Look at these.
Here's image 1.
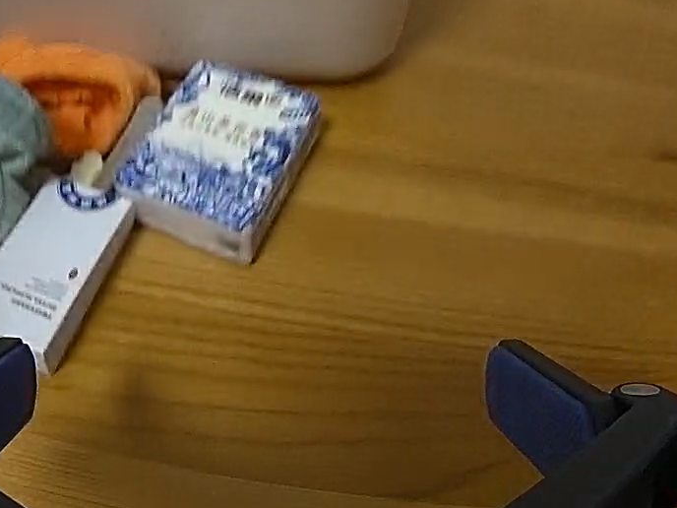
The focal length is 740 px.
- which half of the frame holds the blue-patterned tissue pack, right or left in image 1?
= left
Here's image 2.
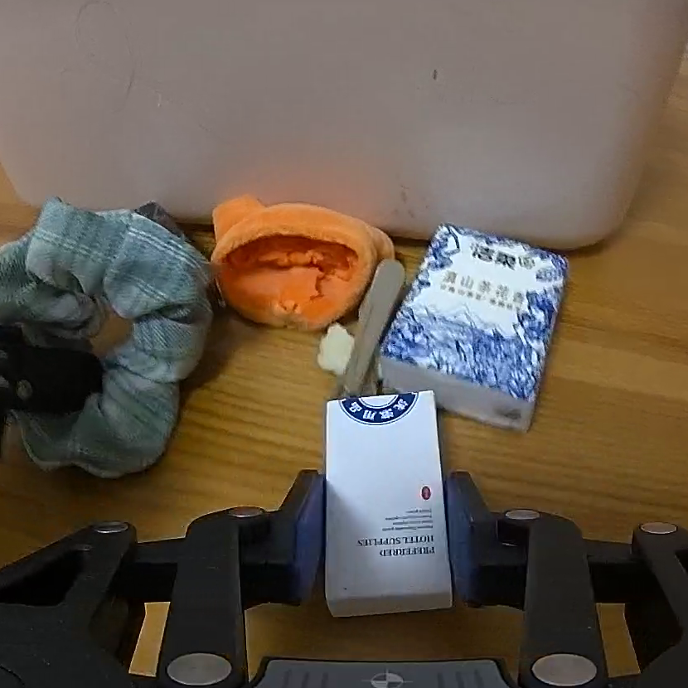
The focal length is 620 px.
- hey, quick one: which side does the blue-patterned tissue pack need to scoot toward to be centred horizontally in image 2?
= left
